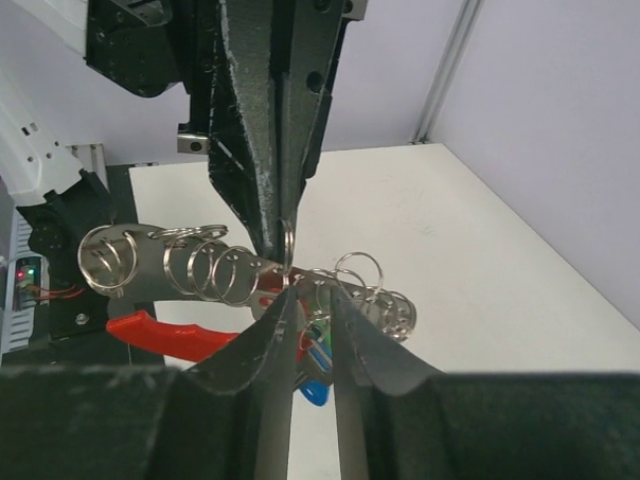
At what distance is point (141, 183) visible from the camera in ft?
2.259

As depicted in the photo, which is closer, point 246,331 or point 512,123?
point 246,331

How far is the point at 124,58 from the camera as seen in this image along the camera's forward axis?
277 millimetres

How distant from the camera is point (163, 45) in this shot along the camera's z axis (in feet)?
0.860

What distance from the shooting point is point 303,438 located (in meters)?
0.440

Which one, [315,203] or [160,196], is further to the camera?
[315,203]

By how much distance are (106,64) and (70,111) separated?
48.6 centimetres

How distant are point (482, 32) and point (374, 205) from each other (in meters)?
0.423

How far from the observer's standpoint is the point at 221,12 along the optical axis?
165mm

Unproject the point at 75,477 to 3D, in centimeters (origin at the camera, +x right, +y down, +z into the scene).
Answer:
(-1.8, 1.7, 2.9)

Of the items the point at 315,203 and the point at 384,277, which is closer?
the point at 384,277

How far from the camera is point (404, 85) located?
91.1 cm

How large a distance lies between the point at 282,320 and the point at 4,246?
23.80 inches

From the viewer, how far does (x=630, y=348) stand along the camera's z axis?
0.626 meters

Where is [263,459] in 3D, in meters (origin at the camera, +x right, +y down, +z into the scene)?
(-0.009, 0.034, 0.063)

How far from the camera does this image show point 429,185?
84.6cm

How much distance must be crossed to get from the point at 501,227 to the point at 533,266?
10.3 centimetres

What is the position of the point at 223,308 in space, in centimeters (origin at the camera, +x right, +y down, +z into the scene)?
(-12.7, 9.0, 53.9)

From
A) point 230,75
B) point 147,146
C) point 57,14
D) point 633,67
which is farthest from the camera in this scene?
point 147,146

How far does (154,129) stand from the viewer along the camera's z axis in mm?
759

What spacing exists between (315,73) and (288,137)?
32 mm

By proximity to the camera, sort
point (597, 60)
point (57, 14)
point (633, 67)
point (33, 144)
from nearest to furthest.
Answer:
1. point (57, 14)
2. point (33, 144)
3. point (633, 67)
4. point (597, 60)

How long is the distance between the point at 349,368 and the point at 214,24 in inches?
6.46
